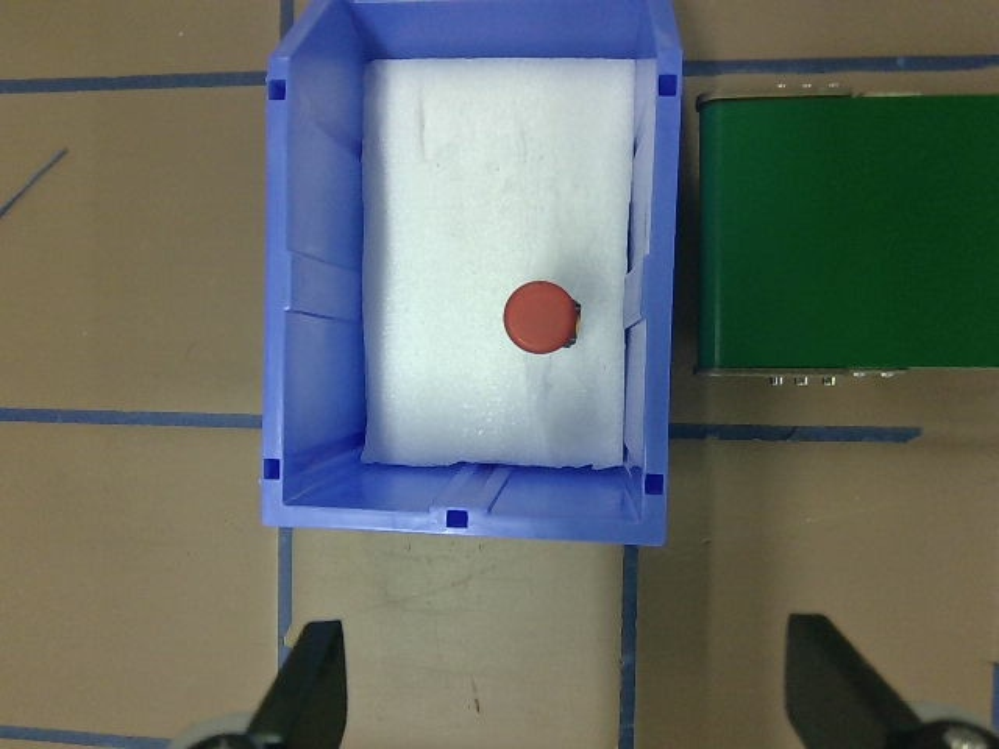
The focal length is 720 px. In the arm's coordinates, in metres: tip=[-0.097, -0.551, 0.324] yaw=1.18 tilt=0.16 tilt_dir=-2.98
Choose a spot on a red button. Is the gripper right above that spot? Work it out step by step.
Red button: at (539, 317)
Where the gripper would land: (567, 487)
Offset right in the picture ≈ -0.012 m
Offset up in the picture ≈ 0.092 m
Picture right, in the arm's axes = (cos(yaw), sin(yaw)) = (cos(1.18), sin(1.18)) = (0.381, 0.925)
Picture up, in the arm's axes = (-sin(yaw), cos(yaw)) = (-0.925, 0.381)
Move = offset right · picture right + offset up · picture up = -0.012 · (0.381, 0.925) + 0.092 · (-0.925, 0.381) = (-0.090, 0.024) m
Goal = tip + move = (-0.097, -0.551) + (-0.090, 0.024) = (-0.187, -0.527) m
Length of the move = √((-0.090)² + 0.024²) = 0.093 m
Lined up (within 0.02 m)? 0.093 ≥ 0.02, so no
